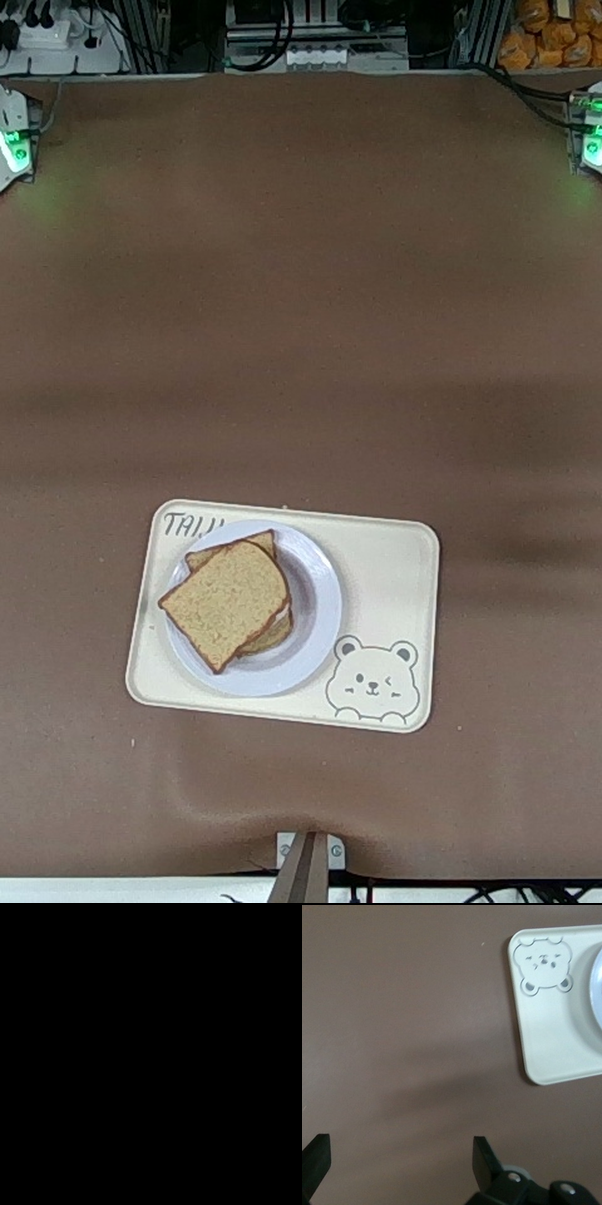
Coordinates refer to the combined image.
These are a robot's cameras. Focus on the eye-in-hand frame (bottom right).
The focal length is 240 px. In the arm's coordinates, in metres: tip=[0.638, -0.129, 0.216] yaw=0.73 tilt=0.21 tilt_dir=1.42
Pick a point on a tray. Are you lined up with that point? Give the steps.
Tray: pixel (553, 1030)
Going straight down, the gripper lands at: (389, 1103)
Gap right in the image ≈ 0.292 m
Gap up in the image ≈ 0.117 m
Image right, in the arm's axes = (cos(yaw), sin(yaw)) = (cos(0.73), sin(0.73)) = (0.745, 0.667)
Image up, in the arm's axes = (-sin(yaw), cos(yaw)) = (-0.667, 0.745)
Move = gap right × image right + gap up × image up = 0.292 × (0.745, 0.667) + 0.117 × (-0.667, 0.745) = (0.140, 0.282) m
Target = tip + move = (0.638, -0.129) + (0.140, 0.282) = (0.778, 0.153) m
Distance to move = √(0.140² + 0.282²) = 0.315 m
Lined up (within 0.02 m)? 0.315 ≥ 0.02, so no
